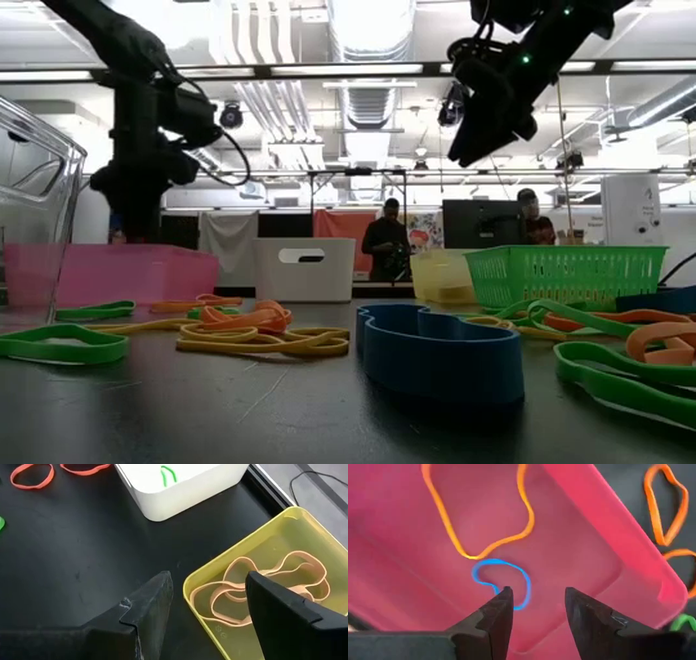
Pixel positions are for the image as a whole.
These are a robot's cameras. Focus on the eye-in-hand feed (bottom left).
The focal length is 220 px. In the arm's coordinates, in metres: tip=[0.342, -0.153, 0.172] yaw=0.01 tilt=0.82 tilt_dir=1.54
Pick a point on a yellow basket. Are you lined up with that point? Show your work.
Yellow basket: pixel (343, 561)
Going straight down, the gripper lands at: (198, 616)
Error right in the picture ≈ 0.174 m
Error up in the picture ≈ 0.065 m
Picture right, in the arm's axes = (cos(yaw), sin(yaw)) = (cos(0.01), sin(0.01)) = (1.000, 0.010)
Picture up, in the arm's axes = (-sin(yaw), cos(yaw)) = (-0.010, 1.000)
Move = error right × picture right + error up × picture up = 0.174 × (1.000, 0.010) + 0.065 × (-0.010, 1.000) = (0.173, 0.067) m
Target = tip + move = (0.342, -0.153) + (0.173, 0.067) = (0.515, -0.086) m
Length of the move = √(0.173² + 0.067²) = 0.186 m
Lined up (within 0.02 m)? 0.186 ≥ 0.02, so no
